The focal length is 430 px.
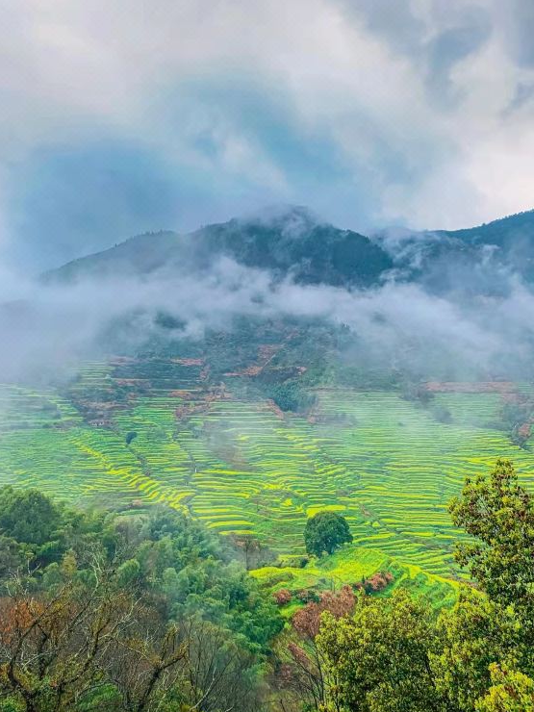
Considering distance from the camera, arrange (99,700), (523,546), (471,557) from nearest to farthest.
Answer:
(523,546)
(471,557)
(99,700)

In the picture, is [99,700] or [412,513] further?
[412,513]

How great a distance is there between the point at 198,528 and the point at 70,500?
30.8m

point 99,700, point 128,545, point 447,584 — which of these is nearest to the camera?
point 99,700

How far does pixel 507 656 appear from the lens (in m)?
9.70

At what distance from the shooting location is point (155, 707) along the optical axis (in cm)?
1639

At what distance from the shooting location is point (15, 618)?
12781 millimetres

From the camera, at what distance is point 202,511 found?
226 feet

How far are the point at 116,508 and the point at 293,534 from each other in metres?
27.0

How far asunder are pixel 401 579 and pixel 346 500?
106 feet

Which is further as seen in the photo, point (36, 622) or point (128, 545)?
point (128, 545)

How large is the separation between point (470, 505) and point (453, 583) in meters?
41.7

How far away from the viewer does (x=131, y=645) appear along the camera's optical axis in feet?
53.2

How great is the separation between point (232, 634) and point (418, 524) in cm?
4762

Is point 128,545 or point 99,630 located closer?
point 99,630

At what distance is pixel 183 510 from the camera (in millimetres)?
65961

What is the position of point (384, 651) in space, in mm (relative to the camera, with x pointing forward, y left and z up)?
(12586, -3478, -8813)

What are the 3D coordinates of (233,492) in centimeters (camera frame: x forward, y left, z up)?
(7808, 613, -2523)

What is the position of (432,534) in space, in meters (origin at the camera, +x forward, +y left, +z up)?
(64.37, -25.09, -27.32)

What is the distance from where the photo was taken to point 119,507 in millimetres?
65124

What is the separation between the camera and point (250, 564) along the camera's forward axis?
163 ft

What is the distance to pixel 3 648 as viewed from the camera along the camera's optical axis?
13.9 metres

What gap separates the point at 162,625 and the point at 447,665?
21570 mm
